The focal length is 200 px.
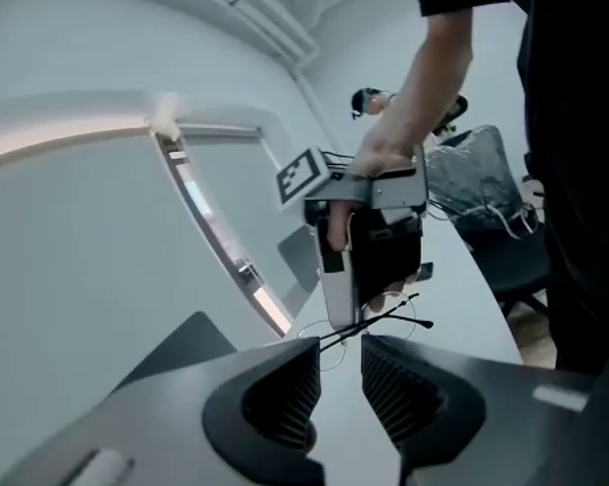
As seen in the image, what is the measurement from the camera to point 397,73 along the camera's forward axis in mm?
1716

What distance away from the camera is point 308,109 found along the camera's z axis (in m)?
2.028

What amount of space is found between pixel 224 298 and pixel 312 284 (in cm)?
35.2

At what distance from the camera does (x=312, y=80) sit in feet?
6.919

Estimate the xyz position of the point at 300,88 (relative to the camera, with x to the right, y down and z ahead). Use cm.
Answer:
(-11.7, -187.3, 210.9)

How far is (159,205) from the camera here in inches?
26.15

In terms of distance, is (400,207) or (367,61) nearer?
(400,207)

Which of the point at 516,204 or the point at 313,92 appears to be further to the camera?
the point at 313,92

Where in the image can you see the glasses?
[379, 322]

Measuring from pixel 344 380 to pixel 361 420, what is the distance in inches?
3.91

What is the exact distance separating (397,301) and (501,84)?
2408mm

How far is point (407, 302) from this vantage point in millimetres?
448

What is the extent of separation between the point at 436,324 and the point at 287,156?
1402 millimetres

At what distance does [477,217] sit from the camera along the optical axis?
87.7 centimetres

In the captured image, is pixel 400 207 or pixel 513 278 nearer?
pixel 400 207

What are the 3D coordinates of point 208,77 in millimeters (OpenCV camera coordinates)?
(-528, -832, 839)

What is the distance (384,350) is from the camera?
0.076 meters

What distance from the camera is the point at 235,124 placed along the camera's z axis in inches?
45.43
